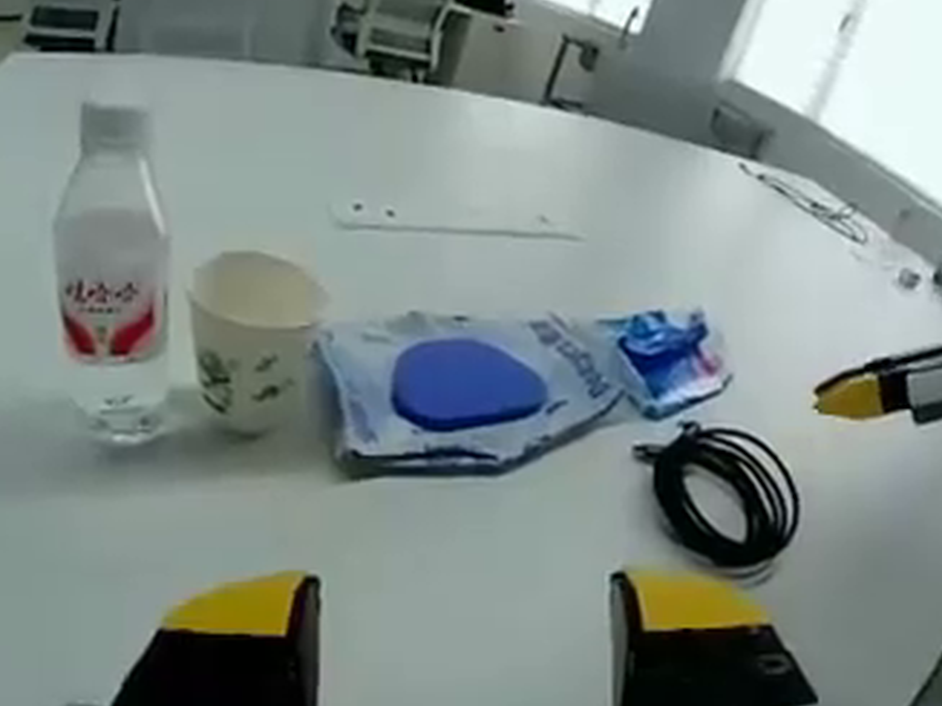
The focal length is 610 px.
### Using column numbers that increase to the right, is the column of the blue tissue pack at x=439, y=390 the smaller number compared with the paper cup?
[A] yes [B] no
B

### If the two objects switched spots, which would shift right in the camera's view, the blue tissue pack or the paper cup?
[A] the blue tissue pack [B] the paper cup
B

